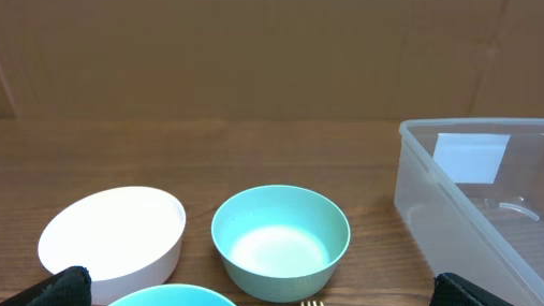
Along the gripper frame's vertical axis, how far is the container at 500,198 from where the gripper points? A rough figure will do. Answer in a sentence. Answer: The up/down offset of the container at 500,198 from the tool axis, in the tool frame, is 0.15 meters down.
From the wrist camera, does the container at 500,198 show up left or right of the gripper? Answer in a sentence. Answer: To grasp the container at 500,198, the jaws have to slide right.
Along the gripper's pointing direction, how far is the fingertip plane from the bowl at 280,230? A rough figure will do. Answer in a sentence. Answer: Only counting the approach direction, the bowl at 280,230 is forward of the fingertip plane by 0.22 meters.
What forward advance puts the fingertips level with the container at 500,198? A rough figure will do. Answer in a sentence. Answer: For the fingertips to be even with the container at 500,198, the arm must advance 0.28 meters.
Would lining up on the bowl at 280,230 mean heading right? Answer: yes
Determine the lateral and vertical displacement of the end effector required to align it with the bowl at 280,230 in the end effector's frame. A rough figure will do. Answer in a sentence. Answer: The alignment correction needed for the bowl at 280,230 in the gripper's own frame is 0.02 meters right and 0.15 meters down.
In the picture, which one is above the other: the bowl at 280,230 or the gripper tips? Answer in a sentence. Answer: The bowl at 280,230 appears above the gripper tips in the picture.
